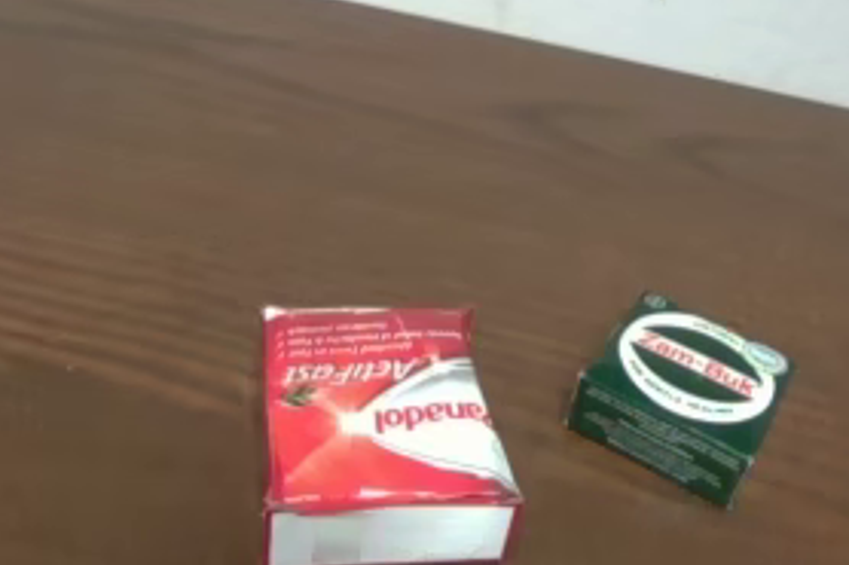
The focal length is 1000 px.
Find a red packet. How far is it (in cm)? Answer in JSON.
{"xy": [392, 490], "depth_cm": 26.7}
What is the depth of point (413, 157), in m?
0.469
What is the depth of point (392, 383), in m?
0.295
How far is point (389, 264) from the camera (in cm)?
40.1
